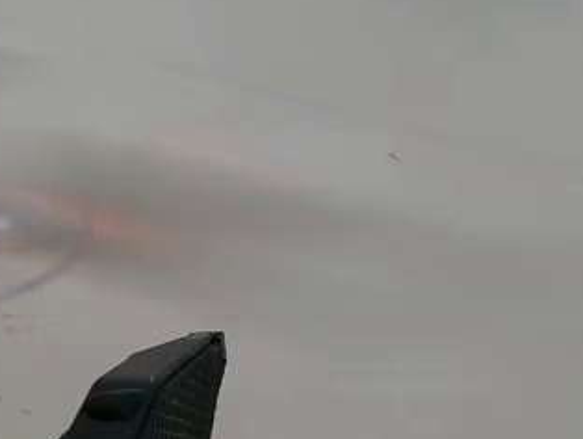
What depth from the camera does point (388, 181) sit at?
295 mm

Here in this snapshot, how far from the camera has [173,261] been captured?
0.26 meters

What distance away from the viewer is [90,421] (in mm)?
74

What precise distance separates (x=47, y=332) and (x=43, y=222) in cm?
5.9

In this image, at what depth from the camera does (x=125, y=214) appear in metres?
0.28

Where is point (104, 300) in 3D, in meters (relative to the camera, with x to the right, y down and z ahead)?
(-0.061, 0.027, 0.243)

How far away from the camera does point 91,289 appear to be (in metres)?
0.25

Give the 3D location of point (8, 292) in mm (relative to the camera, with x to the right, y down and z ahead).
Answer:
(-93, 25, 246)

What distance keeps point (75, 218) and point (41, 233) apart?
0.01m

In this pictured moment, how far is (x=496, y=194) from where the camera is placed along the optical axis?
11.31 inches

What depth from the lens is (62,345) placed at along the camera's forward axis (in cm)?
22.7

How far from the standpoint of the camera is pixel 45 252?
10.36 inches

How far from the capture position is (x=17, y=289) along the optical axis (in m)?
0.25

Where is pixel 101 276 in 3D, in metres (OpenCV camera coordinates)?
(-0.064, 0.020, 0.253)
